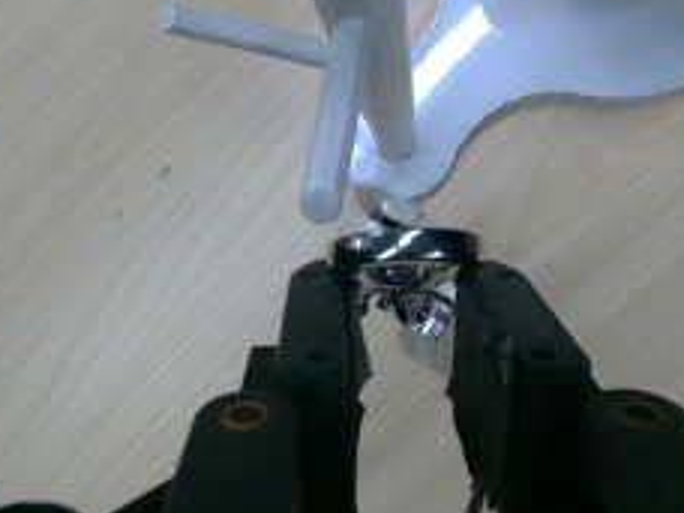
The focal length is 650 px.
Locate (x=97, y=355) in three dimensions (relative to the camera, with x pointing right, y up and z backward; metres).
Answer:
(-0.126, -0.051, -0.338)

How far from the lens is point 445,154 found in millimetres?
307

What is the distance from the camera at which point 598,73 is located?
0.300 meters

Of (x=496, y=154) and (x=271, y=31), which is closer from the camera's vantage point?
(x=271, y=31)

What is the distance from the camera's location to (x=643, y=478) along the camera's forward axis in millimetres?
61

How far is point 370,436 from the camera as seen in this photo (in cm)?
32.1

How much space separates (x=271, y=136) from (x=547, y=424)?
0.899 feet

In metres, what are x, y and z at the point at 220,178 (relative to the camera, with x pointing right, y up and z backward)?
(-0.061, 0.040, -0.333)

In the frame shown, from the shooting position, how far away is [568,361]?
0.075 meters

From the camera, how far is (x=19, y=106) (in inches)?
13.67

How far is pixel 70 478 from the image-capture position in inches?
13.31

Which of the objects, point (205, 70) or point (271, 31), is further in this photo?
point (205, 70)

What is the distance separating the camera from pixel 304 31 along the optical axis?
1.083 ft

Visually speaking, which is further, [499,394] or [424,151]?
[424,151]

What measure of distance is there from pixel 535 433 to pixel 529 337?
1.2 cm

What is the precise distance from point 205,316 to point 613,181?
0.211 metres

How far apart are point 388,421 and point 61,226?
0.197m

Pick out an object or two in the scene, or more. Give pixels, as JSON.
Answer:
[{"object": "metal ring", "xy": [406, 247]}]
